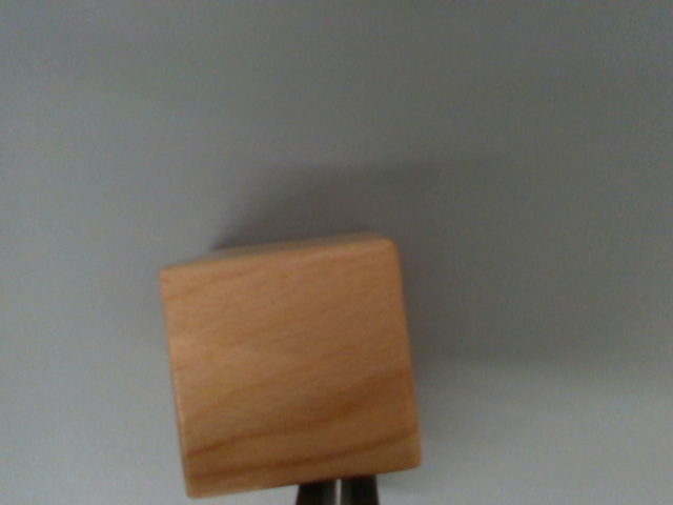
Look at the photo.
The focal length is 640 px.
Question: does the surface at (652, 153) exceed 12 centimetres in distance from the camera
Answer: Yes.

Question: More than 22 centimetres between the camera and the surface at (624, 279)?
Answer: No.

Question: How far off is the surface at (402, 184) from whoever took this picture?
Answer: Around 15.4 centimetres.

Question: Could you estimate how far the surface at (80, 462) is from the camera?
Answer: Around 15.9 centimetres.

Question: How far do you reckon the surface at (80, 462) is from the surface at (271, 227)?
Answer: Around 7.4 centimetres.

